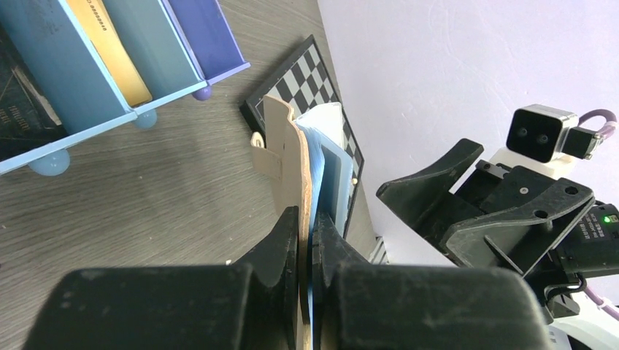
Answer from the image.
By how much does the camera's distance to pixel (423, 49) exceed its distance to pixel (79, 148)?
approx. 18.7in
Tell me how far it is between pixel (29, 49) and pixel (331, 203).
approx. 8.1in
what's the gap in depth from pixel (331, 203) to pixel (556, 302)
approx. 7.4in
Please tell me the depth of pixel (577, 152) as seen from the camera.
approx. 10.1in
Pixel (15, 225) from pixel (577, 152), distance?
approx. 16.1in
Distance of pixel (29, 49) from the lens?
approx. 7.4in
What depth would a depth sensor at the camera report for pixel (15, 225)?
approx. 7.5in
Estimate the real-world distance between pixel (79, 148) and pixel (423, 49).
approx. 27.1in
